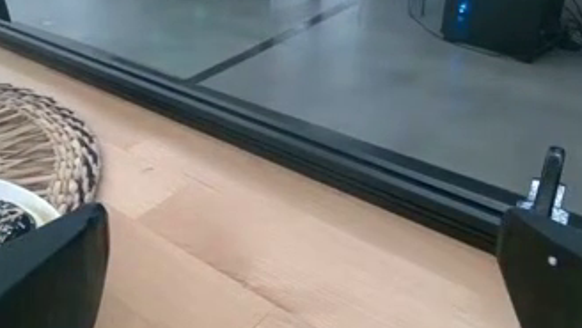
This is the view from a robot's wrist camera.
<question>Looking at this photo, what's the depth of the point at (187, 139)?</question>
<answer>The camera is 43.7 cm from the point at (187, 139).</answer>
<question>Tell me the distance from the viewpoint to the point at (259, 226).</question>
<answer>35.2 cm or so.</answer>
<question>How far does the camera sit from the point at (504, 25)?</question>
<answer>That's 268.5 cm.</answer>
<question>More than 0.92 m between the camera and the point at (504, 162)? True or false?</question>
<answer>True</answer>
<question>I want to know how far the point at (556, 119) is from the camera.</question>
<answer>Estimated at 221.3 cm.</answer>
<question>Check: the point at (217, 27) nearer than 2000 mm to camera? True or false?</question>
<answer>False</answer>
